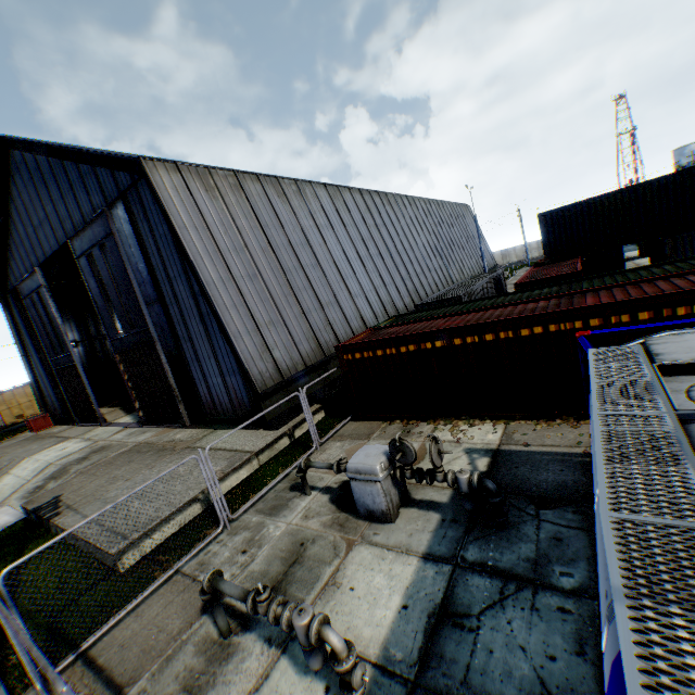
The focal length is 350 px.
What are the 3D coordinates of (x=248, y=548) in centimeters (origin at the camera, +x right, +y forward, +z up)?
(-221, 774, -449)

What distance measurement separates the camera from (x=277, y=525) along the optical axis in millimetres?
8289

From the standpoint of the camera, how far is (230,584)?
5.15 metres

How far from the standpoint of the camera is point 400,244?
27.5 m

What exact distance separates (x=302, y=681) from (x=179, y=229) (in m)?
13.4

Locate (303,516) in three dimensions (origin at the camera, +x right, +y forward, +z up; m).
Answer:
(-1.06, 8.34, -4.05)

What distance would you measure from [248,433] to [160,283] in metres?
7.53

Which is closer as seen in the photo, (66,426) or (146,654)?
(146,654)

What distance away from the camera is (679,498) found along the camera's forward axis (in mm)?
2395

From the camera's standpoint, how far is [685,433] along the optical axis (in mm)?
3139

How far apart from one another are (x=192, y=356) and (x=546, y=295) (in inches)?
548

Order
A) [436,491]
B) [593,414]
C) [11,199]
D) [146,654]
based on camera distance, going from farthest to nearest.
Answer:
[11,199], [436,491], [146,654], [593,414]

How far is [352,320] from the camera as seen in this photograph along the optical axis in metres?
19.1

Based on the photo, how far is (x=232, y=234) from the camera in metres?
14.8

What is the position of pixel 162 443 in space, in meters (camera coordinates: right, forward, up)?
(-8.23, 15.44, -4.27)

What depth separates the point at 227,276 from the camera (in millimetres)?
13844

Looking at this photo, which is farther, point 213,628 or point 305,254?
point 305,254

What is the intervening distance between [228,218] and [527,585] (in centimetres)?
1544

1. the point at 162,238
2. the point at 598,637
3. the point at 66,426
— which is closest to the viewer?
the point at 598,637

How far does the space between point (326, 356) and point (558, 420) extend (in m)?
9.88

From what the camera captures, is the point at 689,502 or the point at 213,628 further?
the point at 213,628

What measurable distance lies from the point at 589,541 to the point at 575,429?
3784 mm

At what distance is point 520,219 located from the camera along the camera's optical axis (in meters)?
54.5
